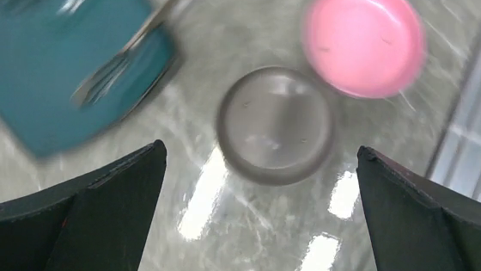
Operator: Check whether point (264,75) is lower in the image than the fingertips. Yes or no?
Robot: No.
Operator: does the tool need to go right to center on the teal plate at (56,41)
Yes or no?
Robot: No.
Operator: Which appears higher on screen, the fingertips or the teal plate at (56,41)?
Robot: The teal plate at (56,41) is higher in the frame.
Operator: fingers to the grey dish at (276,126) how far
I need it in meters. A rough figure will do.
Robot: About 0.17 m from the grey dish at (276,126).
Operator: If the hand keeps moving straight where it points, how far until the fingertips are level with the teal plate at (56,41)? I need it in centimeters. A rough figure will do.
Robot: 18 cm more.
